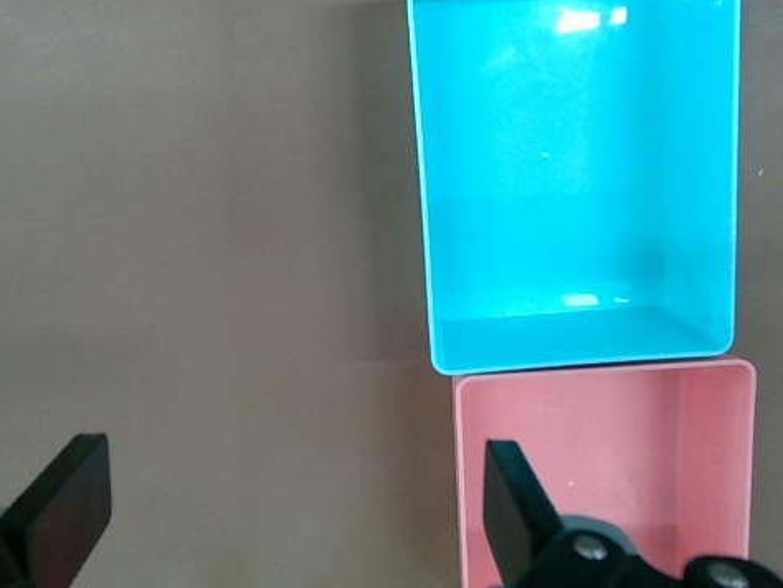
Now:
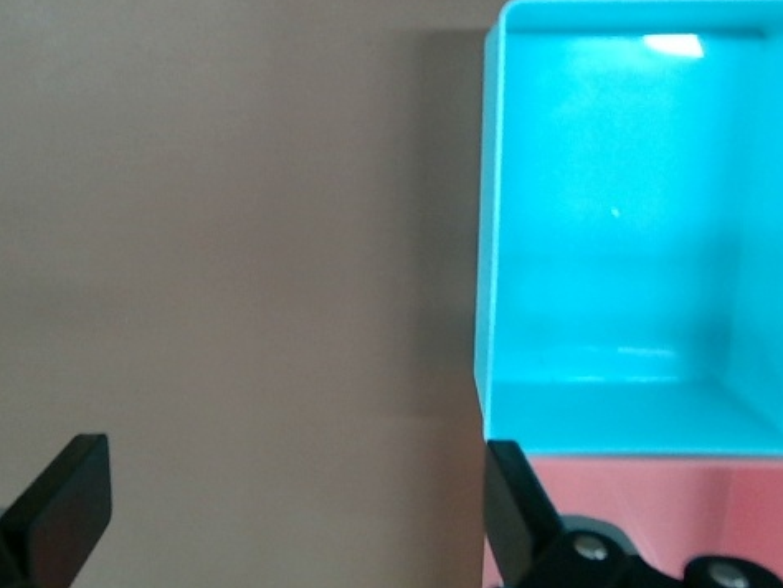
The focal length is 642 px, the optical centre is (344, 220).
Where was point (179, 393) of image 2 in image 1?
[164, 354]
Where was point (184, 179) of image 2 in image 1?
[152, 157]
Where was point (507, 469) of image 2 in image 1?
on the gripper
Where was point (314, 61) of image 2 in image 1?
[259, 41]
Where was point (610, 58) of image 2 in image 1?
[523, 15]
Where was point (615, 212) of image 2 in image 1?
[545, 154]
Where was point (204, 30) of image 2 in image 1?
[158, 22]
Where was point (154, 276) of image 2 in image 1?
[133, 248]
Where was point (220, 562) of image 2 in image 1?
[215, 510]
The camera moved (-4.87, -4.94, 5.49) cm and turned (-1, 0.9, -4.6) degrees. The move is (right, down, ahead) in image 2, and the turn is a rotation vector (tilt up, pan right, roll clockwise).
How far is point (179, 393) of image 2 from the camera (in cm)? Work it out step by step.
Match in image 1: (164, 354)
Lens distortion: small
Without the rotation = (164, 354) rotated by (1, -0.9, 4.6) degrees = (144, 328)
Disparity in y = 328 - 393 = -65 px
Pixels from centre = 328 - 220 = 108 px
Depth = (focal length * move down - pixels from centre * move ahead) / disparity = (642 * (-4.94) - 108 * 5.49) / (-65) = (-3171.48 - 592.92) / (-65) = -3764.4 / (-65) = 57.9 cm
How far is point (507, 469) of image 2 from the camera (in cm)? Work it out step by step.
Match in image 1: it moves with the camera, so can't triangulate
Estimated depth ~ 13.0 cm
